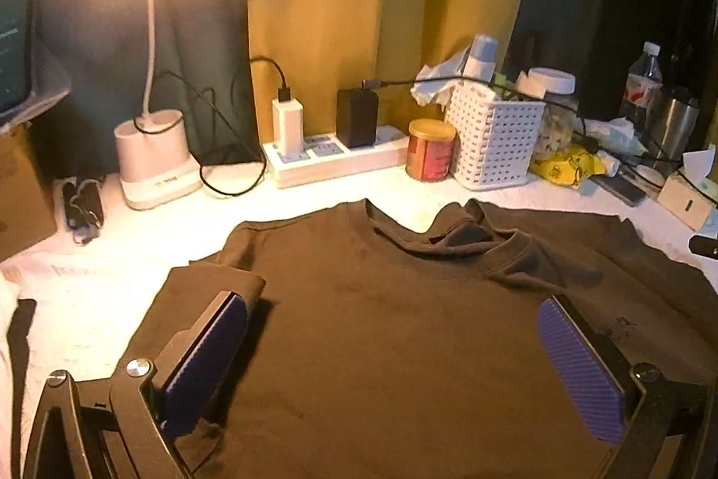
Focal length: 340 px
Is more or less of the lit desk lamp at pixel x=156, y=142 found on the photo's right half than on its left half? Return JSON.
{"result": "less"}

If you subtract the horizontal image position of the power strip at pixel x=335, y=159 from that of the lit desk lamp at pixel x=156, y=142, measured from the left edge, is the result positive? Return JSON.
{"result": "no"}

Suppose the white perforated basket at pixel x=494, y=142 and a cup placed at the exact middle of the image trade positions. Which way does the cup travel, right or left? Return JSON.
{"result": "right"}

